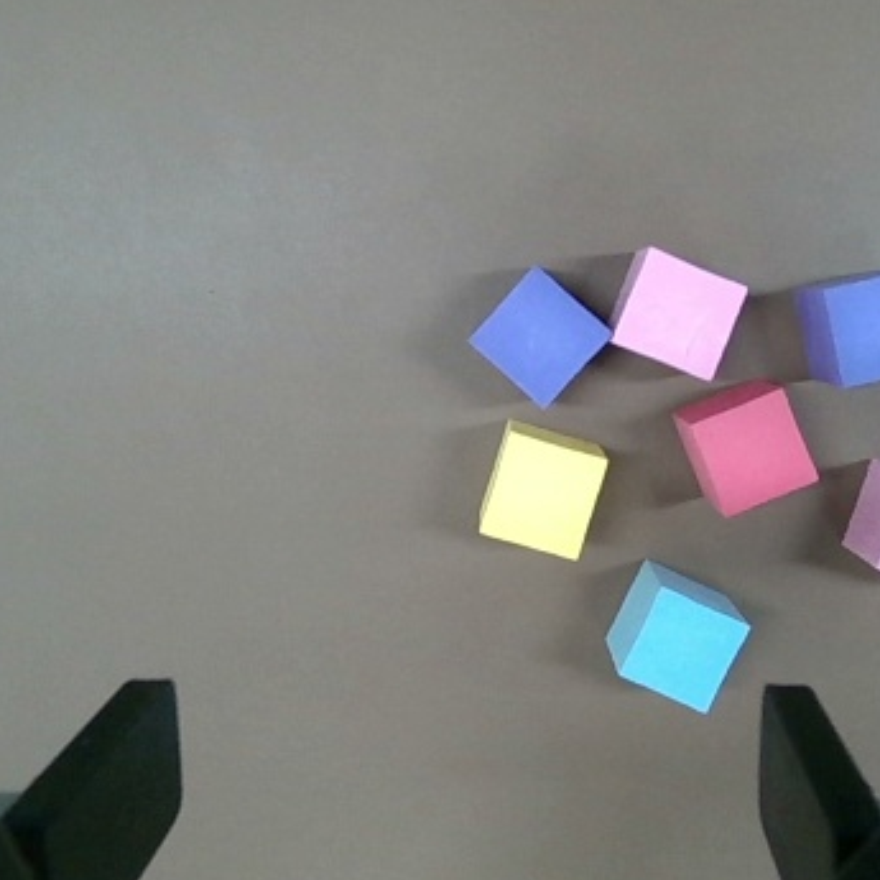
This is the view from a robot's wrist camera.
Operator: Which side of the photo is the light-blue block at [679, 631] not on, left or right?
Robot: left
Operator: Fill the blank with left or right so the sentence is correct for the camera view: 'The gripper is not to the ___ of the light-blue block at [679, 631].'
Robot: right
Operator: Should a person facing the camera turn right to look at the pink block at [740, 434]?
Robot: no
